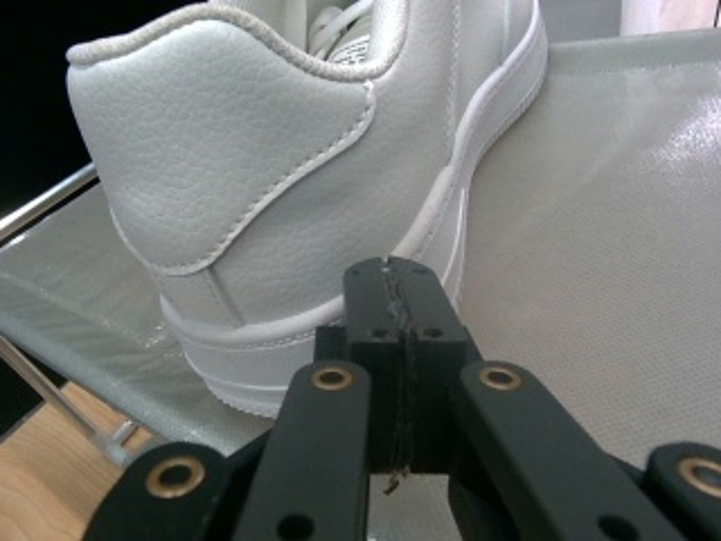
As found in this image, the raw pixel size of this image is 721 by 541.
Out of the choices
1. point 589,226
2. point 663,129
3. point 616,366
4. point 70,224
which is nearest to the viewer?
point 616,366

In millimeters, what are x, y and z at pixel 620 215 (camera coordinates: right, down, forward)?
(83, -18, 160)

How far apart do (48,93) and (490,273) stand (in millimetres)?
1131

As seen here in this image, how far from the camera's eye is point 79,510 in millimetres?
344

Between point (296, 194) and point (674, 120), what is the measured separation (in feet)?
0.531

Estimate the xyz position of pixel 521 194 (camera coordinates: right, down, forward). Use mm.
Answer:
(59, -28, 182)

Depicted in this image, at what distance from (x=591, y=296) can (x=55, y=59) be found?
1.174 meters

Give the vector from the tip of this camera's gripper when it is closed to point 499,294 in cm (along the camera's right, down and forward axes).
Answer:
(3.6, 0.1, 3.3)

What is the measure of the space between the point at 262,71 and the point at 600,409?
0.098 m

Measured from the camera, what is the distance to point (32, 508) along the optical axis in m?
0.357

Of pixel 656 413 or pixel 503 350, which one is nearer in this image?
pixel 656 413

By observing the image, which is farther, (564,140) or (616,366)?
(564,140)

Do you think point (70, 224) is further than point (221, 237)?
Yes

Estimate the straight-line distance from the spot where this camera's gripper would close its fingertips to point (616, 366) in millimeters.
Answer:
60

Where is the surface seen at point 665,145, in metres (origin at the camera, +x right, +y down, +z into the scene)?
(0.110, -0.045, 0.180)

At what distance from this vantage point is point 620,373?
11.8 centimetres

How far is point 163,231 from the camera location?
11.0cm

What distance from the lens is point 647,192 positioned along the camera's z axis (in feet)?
0.538

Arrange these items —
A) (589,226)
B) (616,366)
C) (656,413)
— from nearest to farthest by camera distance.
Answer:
(656,413)
(616,366)
(589,226)

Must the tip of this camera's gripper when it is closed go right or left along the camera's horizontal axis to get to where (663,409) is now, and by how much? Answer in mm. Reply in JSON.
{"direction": "right", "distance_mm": 60}

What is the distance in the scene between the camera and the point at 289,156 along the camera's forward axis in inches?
4.16

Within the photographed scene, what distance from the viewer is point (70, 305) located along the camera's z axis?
204 mm

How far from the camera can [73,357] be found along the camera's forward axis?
168 millimetres

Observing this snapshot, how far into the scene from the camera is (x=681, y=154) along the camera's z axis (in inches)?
6.86

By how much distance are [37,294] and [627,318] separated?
23.7cm

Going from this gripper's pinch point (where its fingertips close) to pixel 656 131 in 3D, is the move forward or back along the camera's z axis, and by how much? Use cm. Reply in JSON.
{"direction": "forward", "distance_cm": 7.5}

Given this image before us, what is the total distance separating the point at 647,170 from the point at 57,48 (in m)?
1.160
